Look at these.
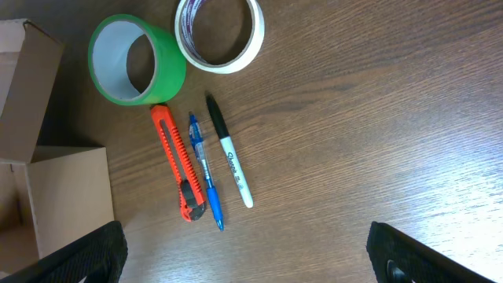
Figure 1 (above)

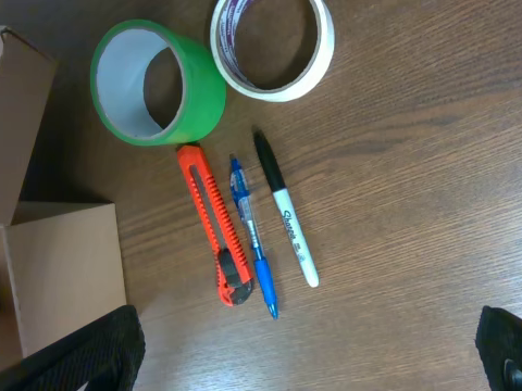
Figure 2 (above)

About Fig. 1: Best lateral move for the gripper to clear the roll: right.
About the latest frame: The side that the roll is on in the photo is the left.
